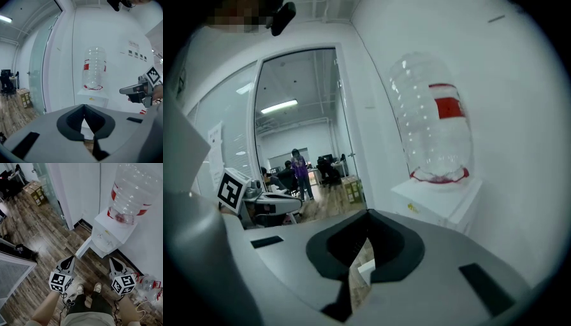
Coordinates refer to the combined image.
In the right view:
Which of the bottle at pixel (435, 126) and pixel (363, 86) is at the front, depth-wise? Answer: The bottle at pixel (435, 126)
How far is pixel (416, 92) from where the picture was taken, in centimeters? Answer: Approx. 23.4 cm
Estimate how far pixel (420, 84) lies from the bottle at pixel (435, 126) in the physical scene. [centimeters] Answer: Approx. 13.1 cm
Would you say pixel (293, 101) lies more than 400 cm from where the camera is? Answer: No
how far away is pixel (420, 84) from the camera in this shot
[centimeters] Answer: Approx. 21.1 cm
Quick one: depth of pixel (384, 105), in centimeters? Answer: Approx. 71.7 cm
